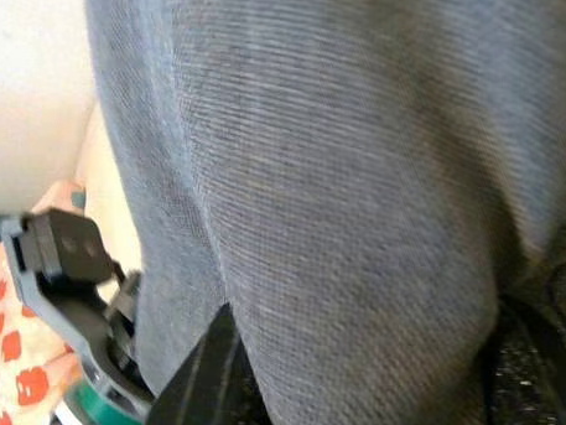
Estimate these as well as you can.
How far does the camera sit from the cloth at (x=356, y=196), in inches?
2.4 in
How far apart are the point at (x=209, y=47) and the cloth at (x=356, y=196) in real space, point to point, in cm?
2.7 cm
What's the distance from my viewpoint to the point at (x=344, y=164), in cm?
6.1 cm
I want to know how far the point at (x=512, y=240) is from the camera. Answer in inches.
2.8 in
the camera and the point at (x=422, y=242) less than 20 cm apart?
yes
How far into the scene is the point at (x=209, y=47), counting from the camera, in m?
0.067 m
